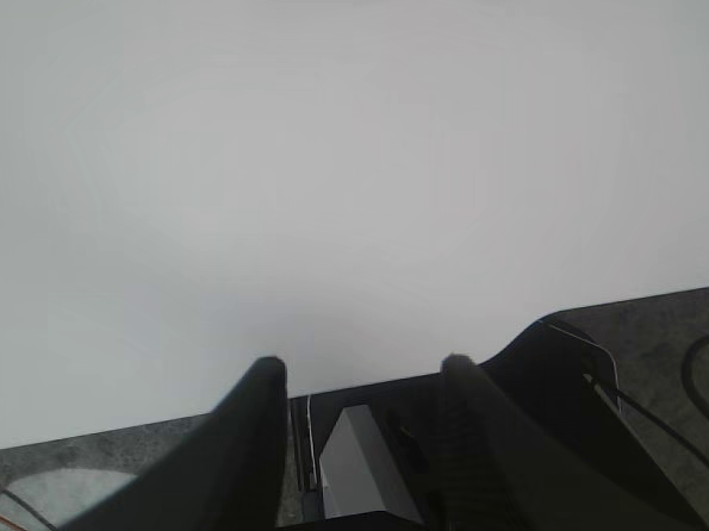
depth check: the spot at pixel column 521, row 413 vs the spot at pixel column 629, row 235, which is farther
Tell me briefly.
The spot at pixel column 629, row 235 is the more distant one.
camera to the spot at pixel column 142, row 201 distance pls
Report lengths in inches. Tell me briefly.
12.8 inches from the camera.
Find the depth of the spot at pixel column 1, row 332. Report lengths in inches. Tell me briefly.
12.4 inches.
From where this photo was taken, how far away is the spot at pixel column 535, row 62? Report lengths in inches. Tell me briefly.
The spot at pixel column 535, row 62 sits about 14.2 inches away.
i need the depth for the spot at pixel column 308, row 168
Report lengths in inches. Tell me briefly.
Looks like 13.4 inches.
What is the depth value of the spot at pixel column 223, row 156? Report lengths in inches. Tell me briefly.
That's 13.1 inches.
